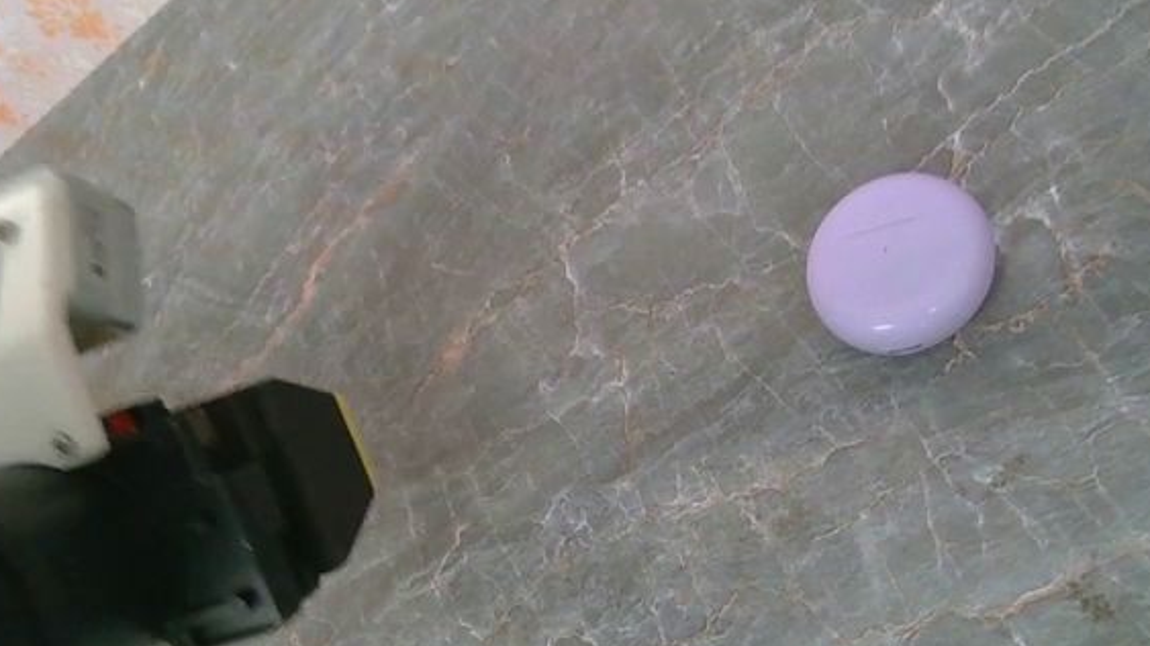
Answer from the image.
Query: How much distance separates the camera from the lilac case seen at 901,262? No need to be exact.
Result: The lilac case seen at 901,262 appears at a camera distance of 21 centimeters.
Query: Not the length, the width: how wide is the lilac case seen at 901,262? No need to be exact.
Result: The width across the lilac case seen at 901,262 works out to 5 centimeters.
